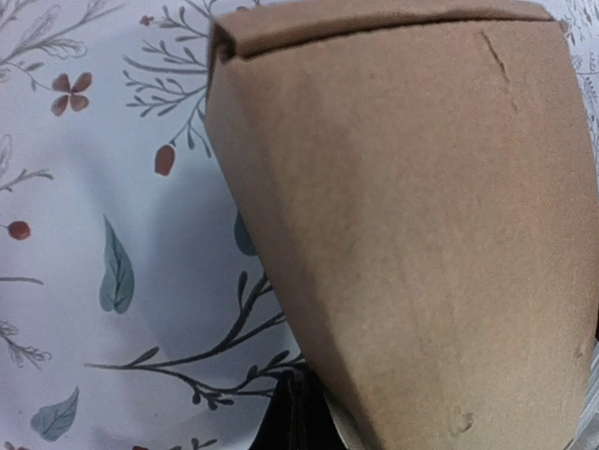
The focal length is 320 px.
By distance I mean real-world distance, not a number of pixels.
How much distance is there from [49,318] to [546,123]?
0.144m

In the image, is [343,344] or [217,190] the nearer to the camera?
[343,344]

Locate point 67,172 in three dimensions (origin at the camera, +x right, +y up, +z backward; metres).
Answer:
(-0.064, 0.014, -0.071)

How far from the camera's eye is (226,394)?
9.0cm

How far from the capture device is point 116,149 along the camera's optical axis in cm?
7.6

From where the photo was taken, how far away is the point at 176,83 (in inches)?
3.11

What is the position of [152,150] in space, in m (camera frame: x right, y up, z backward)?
(-0.040, 0.020, -0.079)

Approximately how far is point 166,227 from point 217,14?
6.5 cm

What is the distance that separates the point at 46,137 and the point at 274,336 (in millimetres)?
90

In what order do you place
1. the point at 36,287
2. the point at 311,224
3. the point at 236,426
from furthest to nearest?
the point at 236,426, the point at 36,287, the point at 311,224

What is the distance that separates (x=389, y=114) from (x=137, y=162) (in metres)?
0.066

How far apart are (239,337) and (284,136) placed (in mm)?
69

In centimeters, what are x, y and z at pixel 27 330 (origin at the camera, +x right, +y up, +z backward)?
(-8.2, -3.2, -6.9)

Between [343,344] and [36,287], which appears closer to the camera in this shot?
[343,344]

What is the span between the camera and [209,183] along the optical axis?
0.084 metres

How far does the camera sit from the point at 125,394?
8.0 cm

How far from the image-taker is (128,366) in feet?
0.264

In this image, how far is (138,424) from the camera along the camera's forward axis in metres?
0.082

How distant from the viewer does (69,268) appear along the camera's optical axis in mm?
73

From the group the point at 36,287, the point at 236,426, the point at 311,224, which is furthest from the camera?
the point at 236,426

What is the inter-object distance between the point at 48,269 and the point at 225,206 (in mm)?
56

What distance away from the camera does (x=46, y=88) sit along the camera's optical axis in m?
0.066
